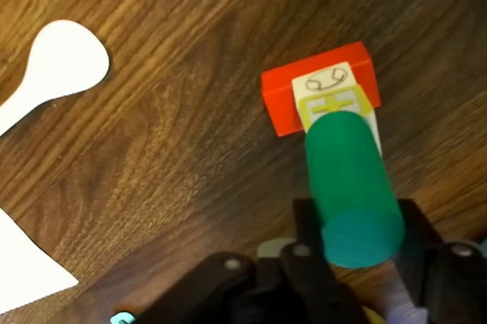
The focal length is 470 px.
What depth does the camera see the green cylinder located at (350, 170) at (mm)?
~162mm
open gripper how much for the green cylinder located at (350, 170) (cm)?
~2.7cm
